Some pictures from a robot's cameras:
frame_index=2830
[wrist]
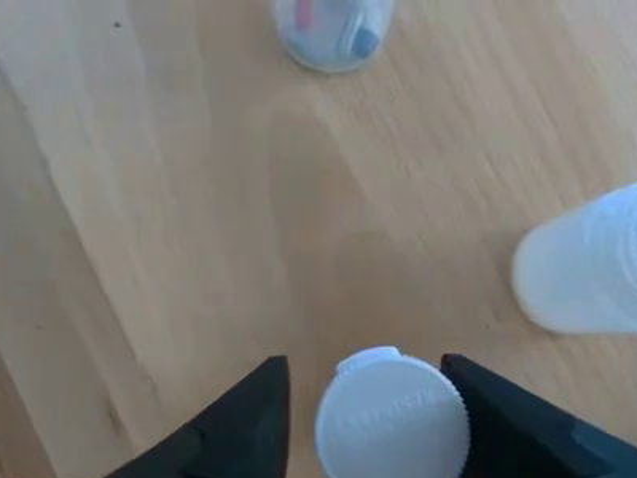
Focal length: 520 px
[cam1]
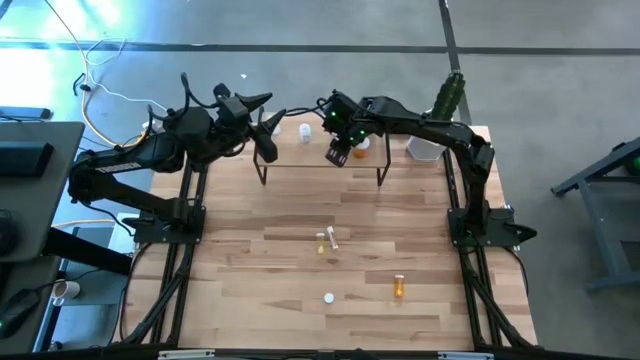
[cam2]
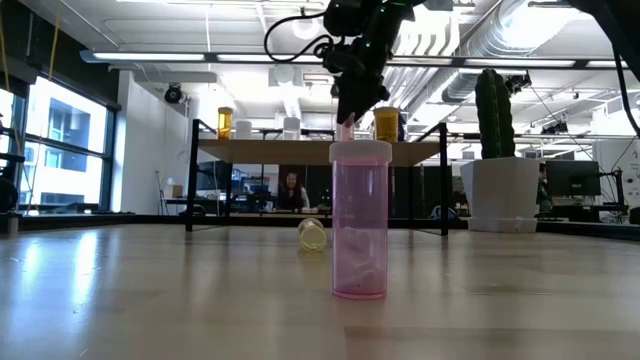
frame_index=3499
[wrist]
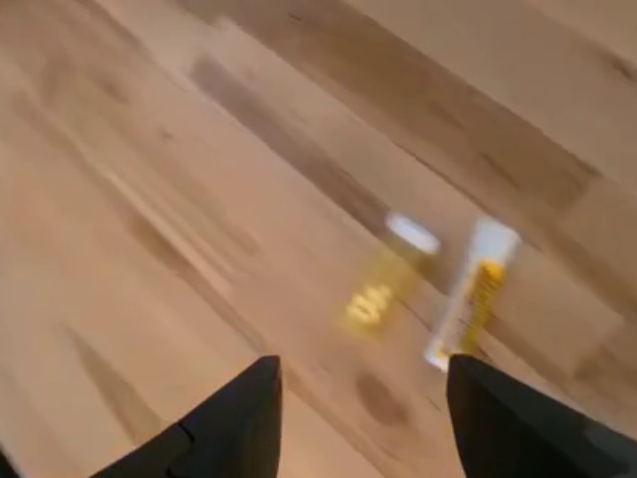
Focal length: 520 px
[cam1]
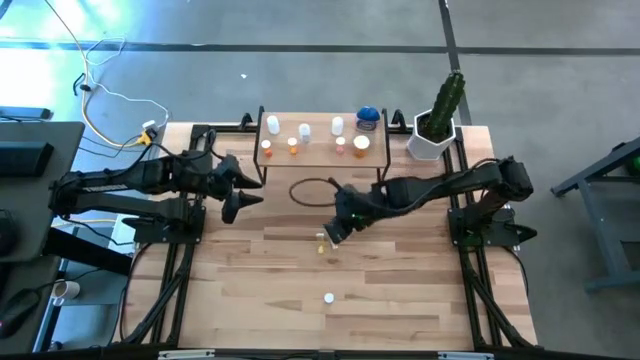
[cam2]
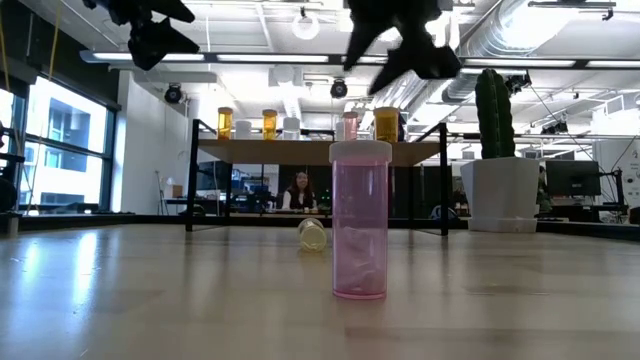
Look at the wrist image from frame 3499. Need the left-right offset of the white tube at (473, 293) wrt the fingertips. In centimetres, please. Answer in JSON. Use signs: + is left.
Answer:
{"left_cm": -6.1}
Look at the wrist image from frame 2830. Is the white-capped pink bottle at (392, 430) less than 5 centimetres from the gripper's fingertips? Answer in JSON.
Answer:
{"result": true}
